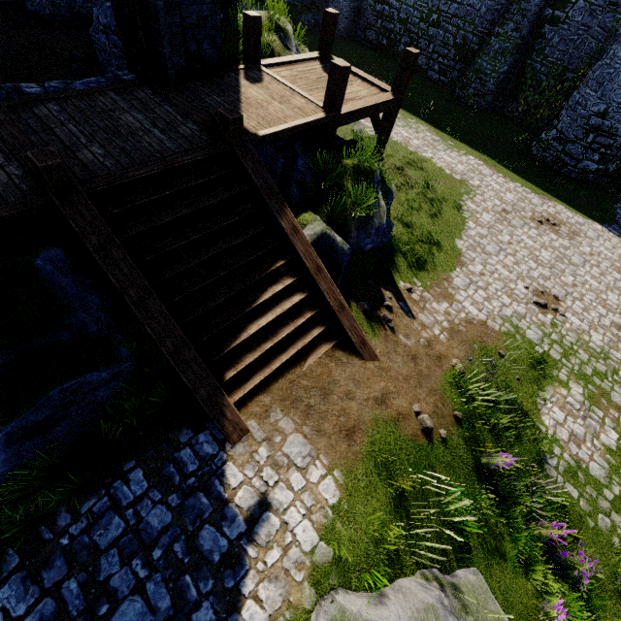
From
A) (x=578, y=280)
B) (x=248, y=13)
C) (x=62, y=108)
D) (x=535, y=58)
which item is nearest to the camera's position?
(x=62, y=108)

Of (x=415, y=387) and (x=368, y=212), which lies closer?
(x=415, y=387)

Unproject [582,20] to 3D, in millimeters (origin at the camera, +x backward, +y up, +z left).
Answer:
(-17547, 16368, -15381)

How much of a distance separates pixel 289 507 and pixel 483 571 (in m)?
4.26

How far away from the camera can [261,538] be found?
170 inches

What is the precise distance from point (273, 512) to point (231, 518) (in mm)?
588

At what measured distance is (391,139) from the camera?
1625cm

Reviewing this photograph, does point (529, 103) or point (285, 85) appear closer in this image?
point (285, 85)

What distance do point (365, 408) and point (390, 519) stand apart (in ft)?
5.74

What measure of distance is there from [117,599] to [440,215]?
1416 cm

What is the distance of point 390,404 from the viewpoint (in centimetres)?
614

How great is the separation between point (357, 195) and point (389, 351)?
382 centimetres

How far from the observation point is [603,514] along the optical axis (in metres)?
7.26

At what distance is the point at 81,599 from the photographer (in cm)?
368

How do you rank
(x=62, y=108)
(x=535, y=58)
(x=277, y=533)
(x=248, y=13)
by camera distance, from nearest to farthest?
(x=277, y=533) → (x=62, y=108) → (x=248, y=13) → (x=535, y=58)

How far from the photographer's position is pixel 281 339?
19.1 ft

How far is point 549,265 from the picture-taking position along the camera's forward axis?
12344mm

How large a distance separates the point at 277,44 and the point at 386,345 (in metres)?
9.95

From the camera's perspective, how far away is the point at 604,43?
1739cm

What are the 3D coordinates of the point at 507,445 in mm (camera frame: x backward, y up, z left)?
(-7699, -3356, -4896)

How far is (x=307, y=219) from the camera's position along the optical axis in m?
6.95

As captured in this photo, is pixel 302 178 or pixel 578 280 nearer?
pixel 302 178

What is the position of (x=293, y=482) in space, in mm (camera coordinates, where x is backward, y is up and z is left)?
(-4801, -2663, 263)
